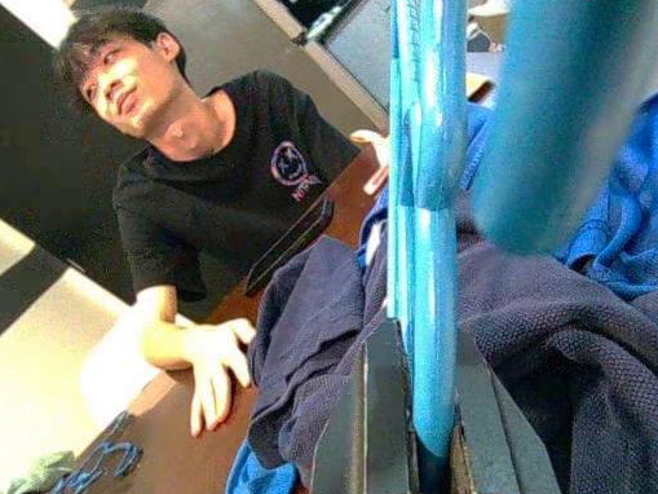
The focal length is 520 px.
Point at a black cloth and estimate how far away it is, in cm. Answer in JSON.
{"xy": [596, 367], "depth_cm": 15.5}
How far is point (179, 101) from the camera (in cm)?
87.8
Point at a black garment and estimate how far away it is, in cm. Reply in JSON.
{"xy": [225, 204], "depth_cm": 98.1}
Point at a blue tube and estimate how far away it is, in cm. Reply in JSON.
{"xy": [591, 18], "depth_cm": 6.0}
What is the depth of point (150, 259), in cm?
93.4
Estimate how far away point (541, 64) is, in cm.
6.5
